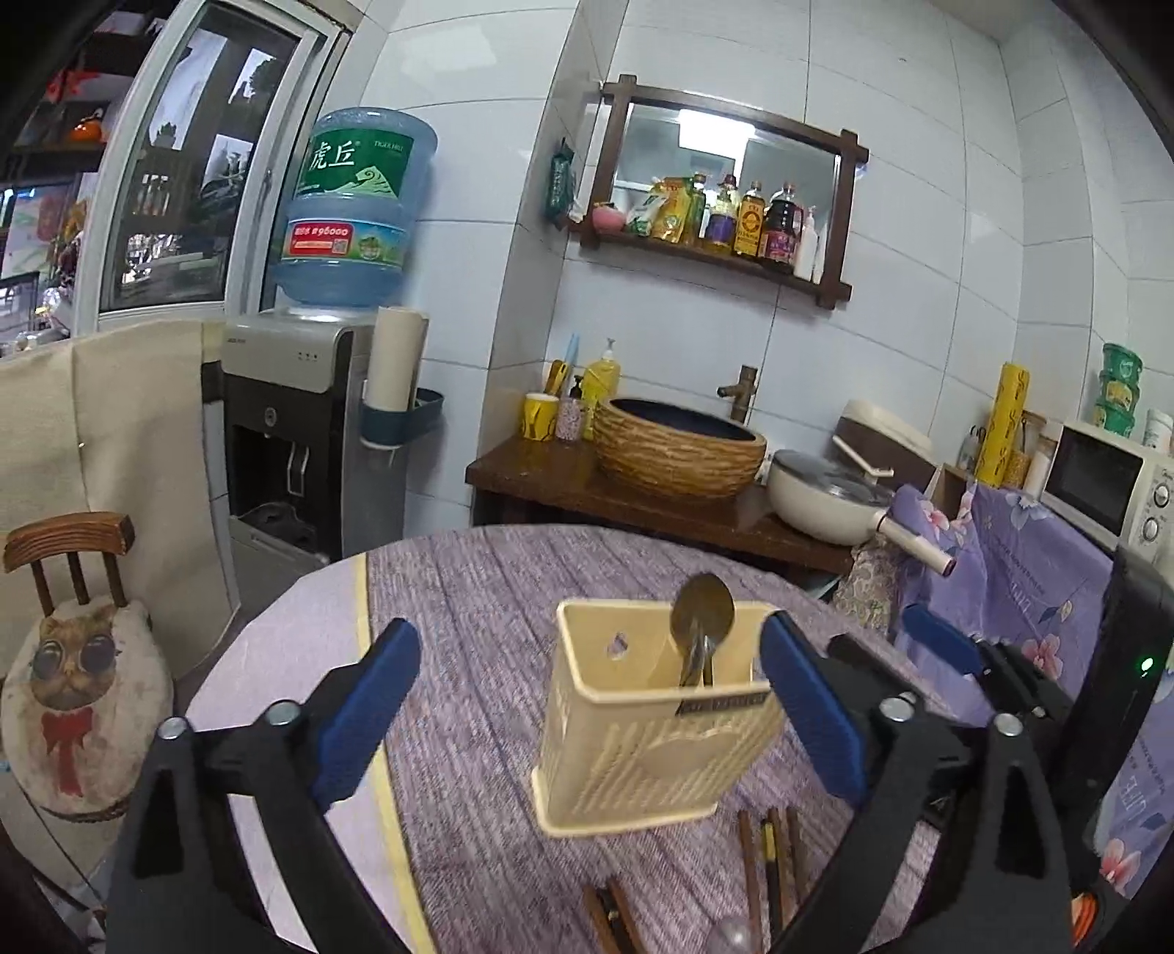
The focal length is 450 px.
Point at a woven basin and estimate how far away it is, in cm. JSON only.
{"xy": [666, 448], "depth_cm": 81.2}
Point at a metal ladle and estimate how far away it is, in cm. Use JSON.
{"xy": [703, 607], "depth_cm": 23.7}
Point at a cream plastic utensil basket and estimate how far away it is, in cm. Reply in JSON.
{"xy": [637, 750], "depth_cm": 19.7}
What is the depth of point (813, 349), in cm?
108.7
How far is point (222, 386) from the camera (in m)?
0.635
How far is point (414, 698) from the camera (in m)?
0.317
